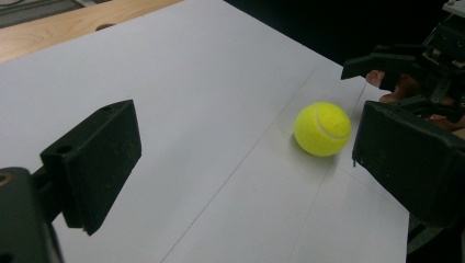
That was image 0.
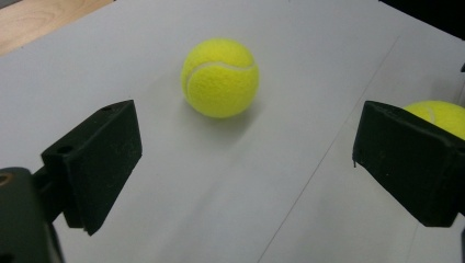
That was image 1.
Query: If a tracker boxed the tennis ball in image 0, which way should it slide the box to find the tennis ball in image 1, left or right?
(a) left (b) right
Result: a
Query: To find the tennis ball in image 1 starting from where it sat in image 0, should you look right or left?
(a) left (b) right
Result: a
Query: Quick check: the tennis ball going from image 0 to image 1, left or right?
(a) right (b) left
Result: b
